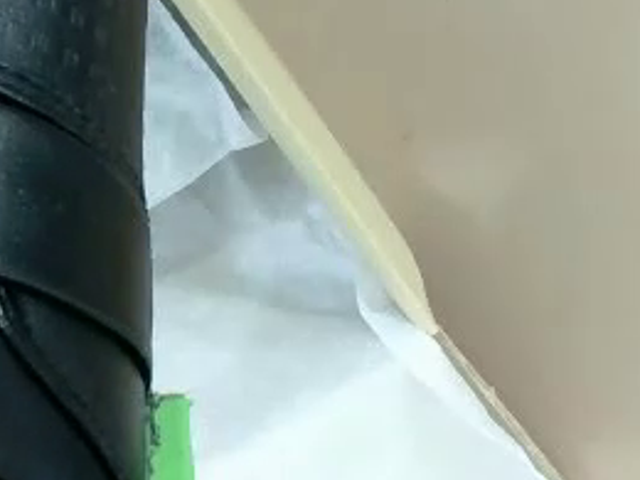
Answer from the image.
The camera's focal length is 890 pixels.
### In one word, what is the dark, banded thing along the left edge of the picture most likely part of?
Gripper

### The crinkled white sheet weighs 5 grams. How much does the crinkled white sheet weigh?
The crinkled white sheet weighs 5 grams.

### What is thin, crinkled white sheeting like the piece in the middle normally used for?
Wrapping or lining things

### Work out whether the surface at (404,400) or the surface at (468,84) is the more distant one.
Comparing how far the surface at (404,400) and the surface at (468,84) are from the camera, the farther is the surface at (468,84).

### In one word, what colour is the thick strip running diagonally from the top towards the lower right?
Cream

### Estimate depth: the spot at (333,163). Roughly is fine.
The spot at (333,163) is at a depth of 12 in.

